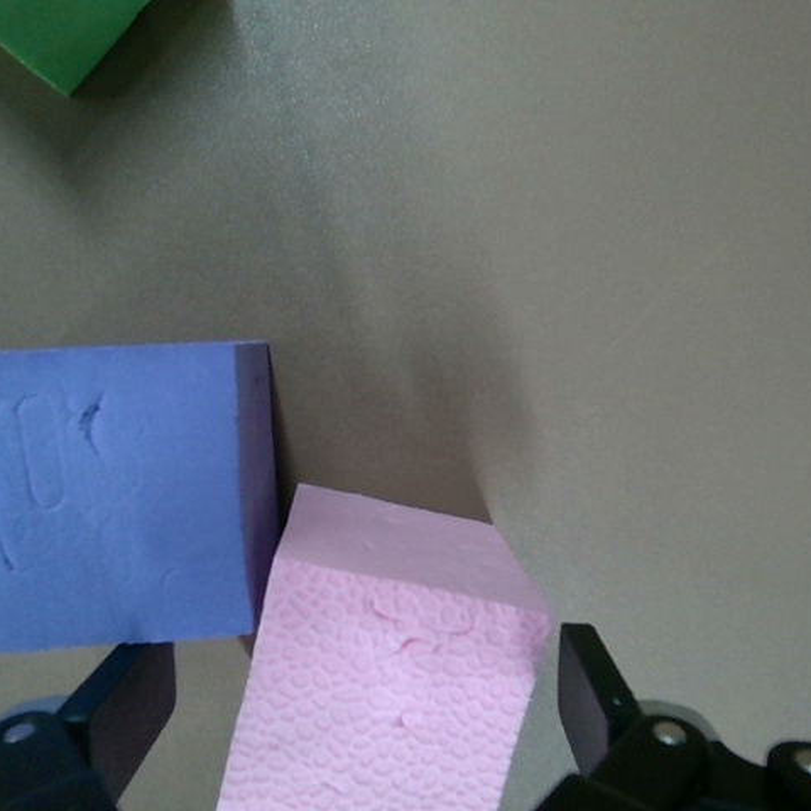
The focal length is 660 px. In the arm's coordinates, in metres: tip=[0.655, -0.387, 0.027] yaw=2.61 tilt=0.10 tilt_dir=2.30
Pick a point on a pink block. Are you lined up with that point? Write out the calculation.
Pink block: pixel (404, 637)
Where the gripper would land: (366, 660)
Gap right in the picture ~ 0.007 m
Gap up in the picture ~ 0.019 m
Picture right, in the arm's axes = (cos(yaw), sin(yaw)) = (cos(2.61), sin(2.61)) = (-0.862, 0.507)
Picture up, in the arm's axes = (-sin(yaw), cos(yaw)) = (-0.507, -0.862)
Move = gap right * picture right + gap up * picture up = 0.007 * (-0.862, 0.507) + 0.019 * (-0.507, -0.862) = (-0.016, -0.013) m
Target = tip + move = (0.655, -0.387) + (-0.016, -0.013) = (0.639, -0.400) m
Distance to move = sqrt((-0.016)**2 + (-0.013)**2) = 0.021 m
Lined up (within 0.02 m)? 0.021 >= 0.02, so no
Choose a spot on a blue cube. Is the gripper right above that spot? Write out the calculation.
Blue cube: pixel (100, 477)
Where the gripper would land: (366, 660)
Gap right in the picture ~ -0.049 m
Gap up in the picture ~ 0.056 m
Picture right, in the arm's axes = (cos(yaw), sin(yaw)) = (cos(2.61), sin(2.61)) = (-0.862, 0.507)
Picture up, in the arm's axes = (-sin(yaw), cos(yaw)) = (-0.507, -0.862)
Move = gap right * picture right + gap up * picture up = -0.049 * (-0.862, 0.507) + 0.056 * (-0.507, -0.862) = (0.014, -0.073) m
Target = tip + move = (0.655, -0.387) + (0.014, -0.073) = (0.669, -0.460) m
Distance to move = sqrt(0.014**2 + (-0.073)**2) = 0.074 m
Lined up (within 0.02 m)? 0.074 >= 0.02, so no
